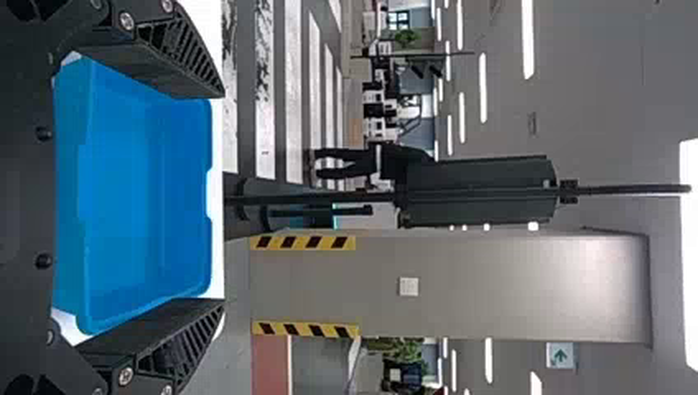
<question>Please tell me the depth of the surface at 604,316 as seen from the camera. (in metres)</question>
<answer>around 2.310 metres</answer>
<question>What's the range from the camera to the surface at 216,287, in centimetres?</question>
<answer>around 76.1 centimetres</answer>
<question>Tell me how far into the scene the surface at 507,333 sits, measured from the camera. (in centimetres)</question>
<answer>around 239.1 centimetres</answer>
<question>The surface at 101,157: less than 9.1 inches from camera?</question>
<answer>no</answer>
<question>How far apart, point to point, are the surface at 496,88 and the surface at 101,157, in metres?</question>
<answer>around 6.437 metres</answer>
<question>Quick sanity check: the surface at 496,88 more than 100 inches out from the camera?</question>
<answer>yes</answer>
